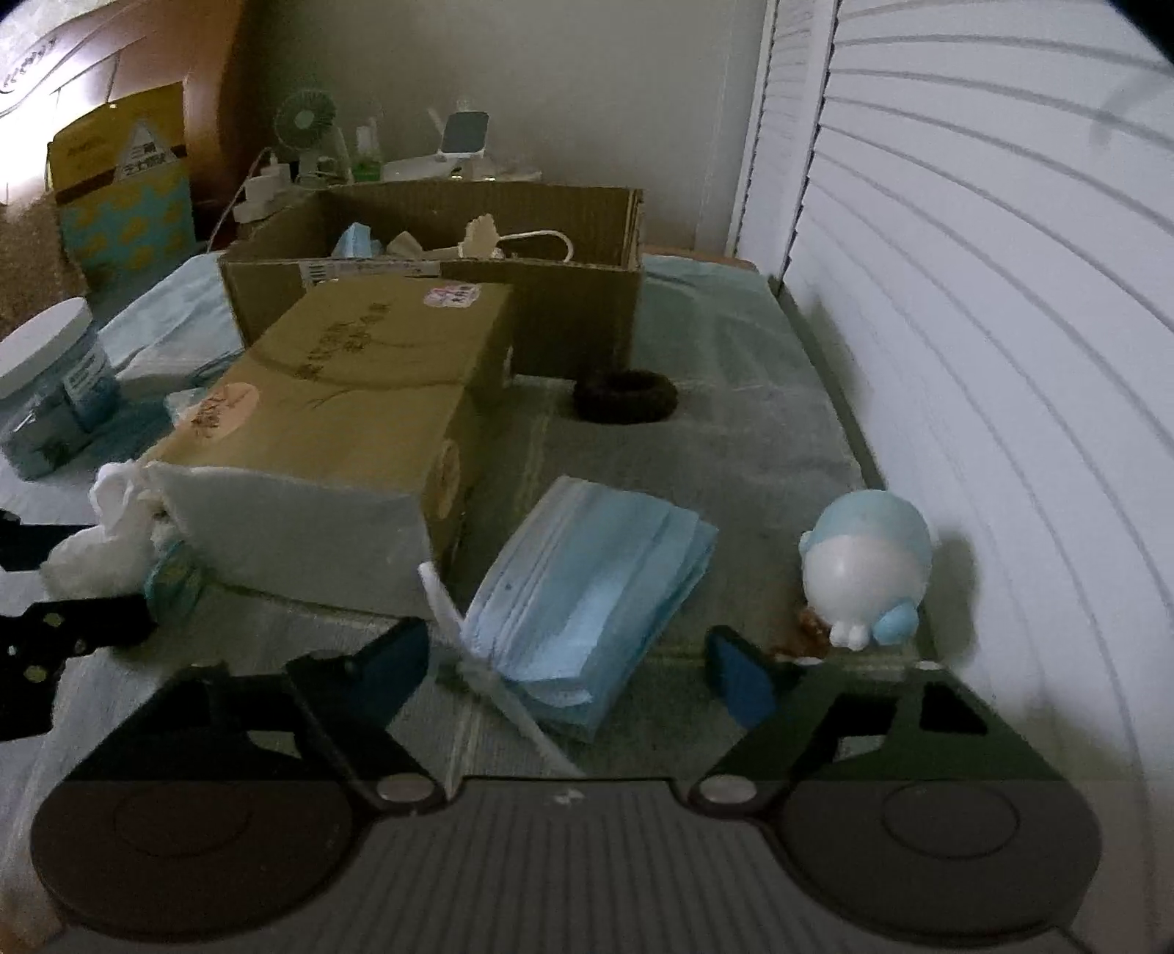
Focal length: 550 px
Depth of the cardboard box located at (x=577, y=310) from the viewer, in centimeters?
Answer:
23.8 cm
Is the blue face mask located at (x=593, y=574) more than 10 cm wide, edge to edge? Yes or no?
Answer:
No
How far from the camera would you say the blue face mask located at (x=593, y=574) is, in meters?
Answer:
0.153 m
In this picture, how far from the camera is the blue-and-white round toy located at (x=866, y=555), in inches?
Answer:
5.8 in
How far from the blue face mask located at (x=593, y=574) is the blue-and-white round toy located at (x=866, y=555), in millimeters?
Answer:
83 mm
